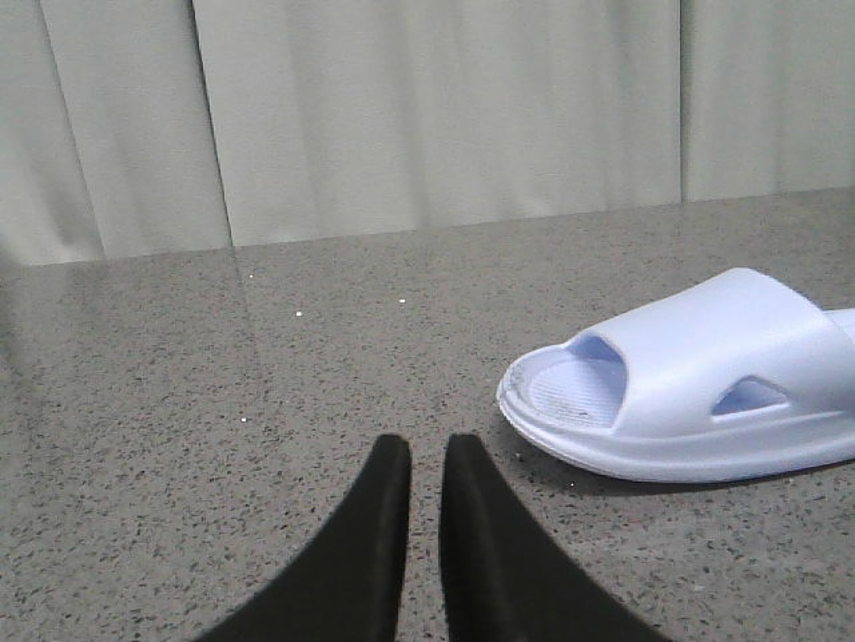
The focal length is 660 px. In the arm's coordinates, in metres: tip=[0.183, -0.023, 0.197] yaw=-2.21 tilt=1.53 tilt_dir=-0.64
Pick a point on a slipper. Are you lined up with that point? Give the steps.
Slipper: pixel (695, 388)
Spot straight below the gripper: below the picture
Error right in the picture ≈ 0.097 m
Error up in the picture ≈ 0.119 m
Picture right, in the arm's axes = (cos(yaw), sin(yaw)) = (cos(-2.21), sin(-2.21)) = (-0.597, -0.803)
Picture up, in the arm's axes = (-sin(yaw), cos(yaw)) = (0.803, -0.597)
Move = error right * picture right + error up * picture up = 0.097 * (-0.597, -0.803) + 0.119 * (0.803, -0.597) = (0.038, -0.149) m
Target = tip + move = (0.183, -0.023) + (0.038, -0.149) = (0.221, -0.172) m
Distance to move = sqrt(0.038^2 + (-0.149)^2) = 0.154 m
Lined up (within 0.02 m)? 0.154 >= 0.02, so no
